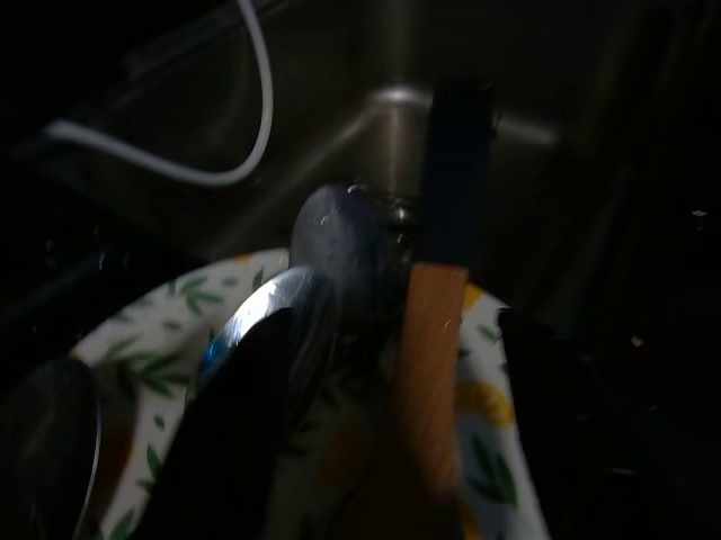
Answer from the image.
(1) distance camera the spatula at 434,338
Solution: about 0.142 m
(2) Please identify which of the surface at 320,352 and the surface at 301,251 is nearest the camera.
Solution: the surface at 320,352
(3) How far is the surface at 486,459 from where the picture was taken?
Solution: about 0.142 m
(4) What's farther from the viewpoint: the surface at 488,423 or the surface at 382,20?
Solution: the surface at 382,20
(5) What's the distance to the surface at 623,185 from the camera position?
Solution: about 0.302 m
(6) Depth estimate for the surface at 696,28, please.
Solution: about 0.381 m
